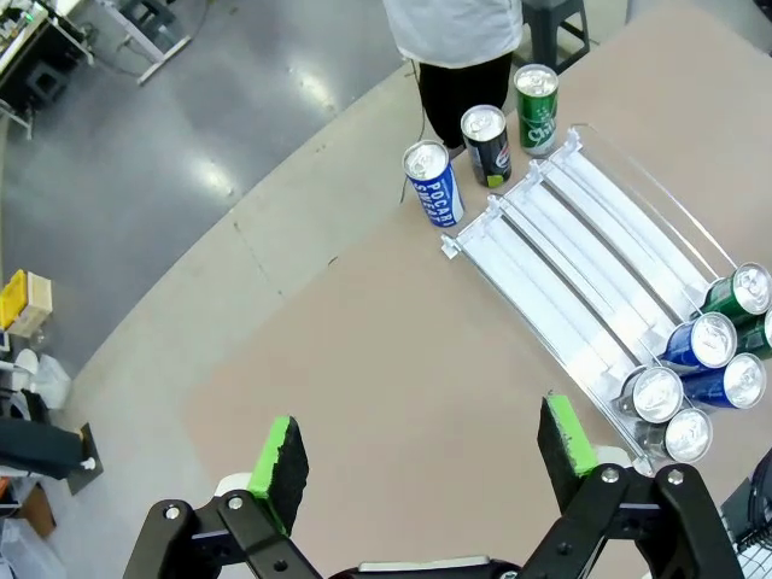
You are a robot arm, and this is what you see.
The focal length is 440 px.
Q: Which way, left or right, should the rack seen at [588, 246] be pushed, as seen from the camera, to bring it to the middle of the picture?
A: left
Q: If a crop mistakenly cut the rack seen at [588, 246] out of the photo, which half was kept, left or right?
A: left
